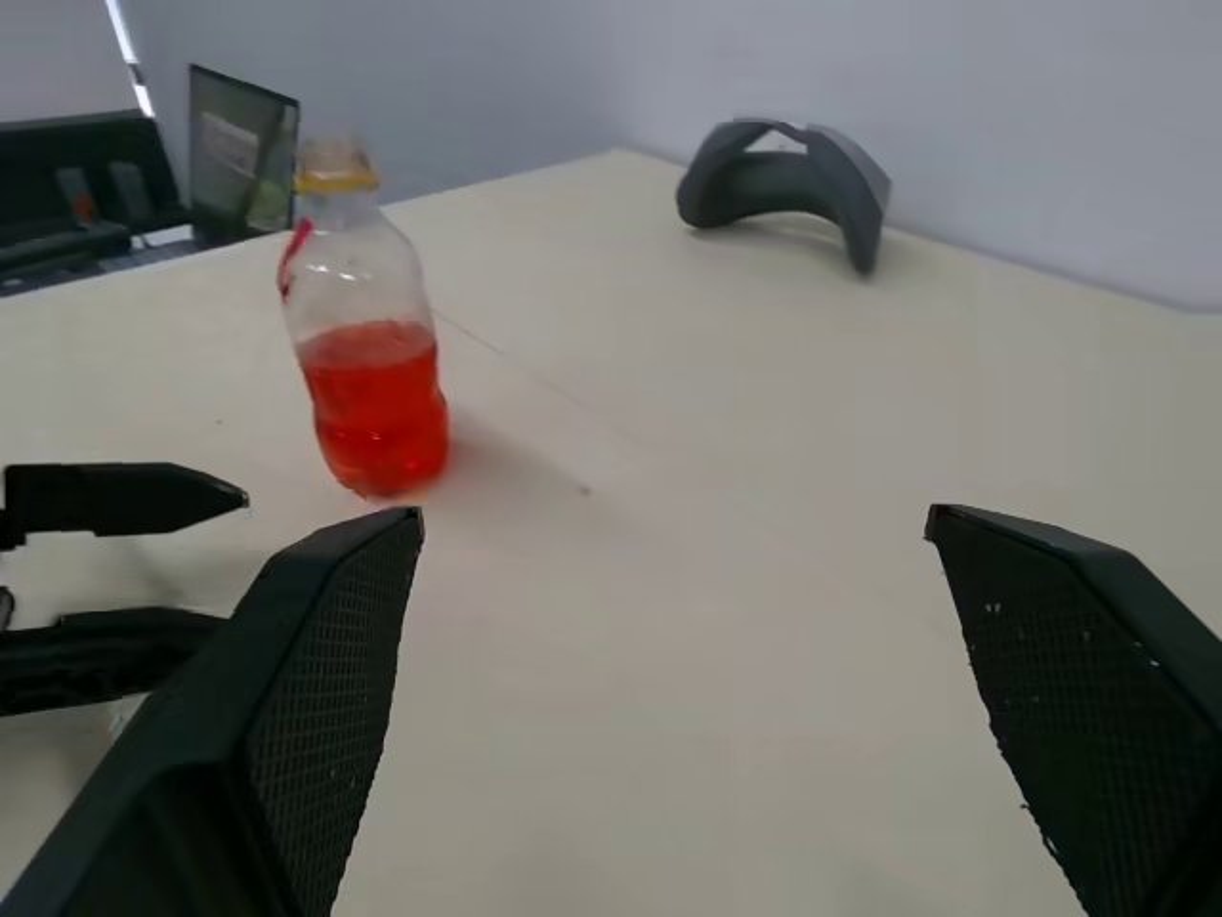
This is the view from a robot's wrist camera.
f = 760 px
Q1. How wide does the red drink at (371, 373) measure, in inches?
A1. 2.2 in

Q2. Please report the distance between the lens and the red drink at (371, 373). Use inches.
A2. 12.7 in

